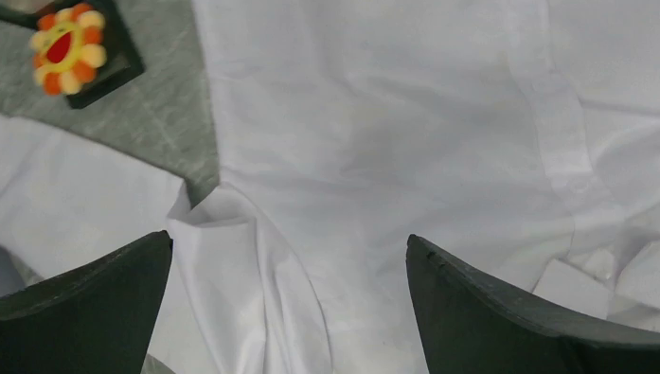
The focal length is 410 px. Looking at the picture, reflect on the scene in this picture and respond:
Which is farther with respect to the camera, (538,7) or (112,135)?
(112,135)

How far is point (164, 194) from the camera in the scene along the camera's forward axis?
31.5 centimetres

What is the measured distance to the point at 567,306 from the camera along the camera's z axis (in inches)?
11.07

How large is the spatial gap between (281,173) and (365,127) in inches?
2.73

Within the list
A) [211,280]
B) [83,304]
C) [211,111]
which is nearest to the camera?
[83,304]

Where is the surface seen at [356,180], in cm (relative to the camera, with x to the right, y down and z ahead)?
(1.8, -0.5, 29.4)

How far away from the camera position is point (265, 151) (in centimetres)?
30.4

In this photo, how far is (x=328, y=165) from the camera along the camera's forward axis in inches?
11.71

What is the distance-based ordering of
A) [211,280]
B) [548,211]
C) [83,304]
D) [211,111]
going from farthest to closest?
1. [211,111]
2. [211,280]
3. [548,211]
4. [83,304]

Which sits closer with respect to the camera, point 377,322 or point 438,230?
point 438,230

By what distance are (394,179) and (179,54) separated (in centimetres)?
18.9

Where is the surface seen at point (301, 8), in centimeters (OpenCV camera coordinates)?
(-2.1, -12.7, 29.1)

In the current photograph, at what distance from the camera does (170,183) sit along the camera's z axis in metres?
0.314

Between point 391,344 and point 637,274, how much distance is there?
16.7 cm

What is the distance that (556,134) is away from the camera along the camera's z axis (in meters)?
0.277

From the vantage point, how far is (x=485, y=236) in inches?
10.75

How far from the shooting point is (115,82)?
1.031 feet

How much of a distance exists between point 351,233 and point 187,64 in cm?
17.9

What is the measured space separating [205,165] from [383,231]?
0.146m

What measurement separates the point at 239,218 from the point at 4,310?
22.8 cm

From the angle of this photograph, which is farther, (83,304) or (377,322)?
(377,322)

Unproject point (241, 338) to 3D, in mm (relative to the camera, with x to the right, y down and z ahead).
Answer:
(-69, 119, 313)

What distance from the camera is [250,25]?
296 mm
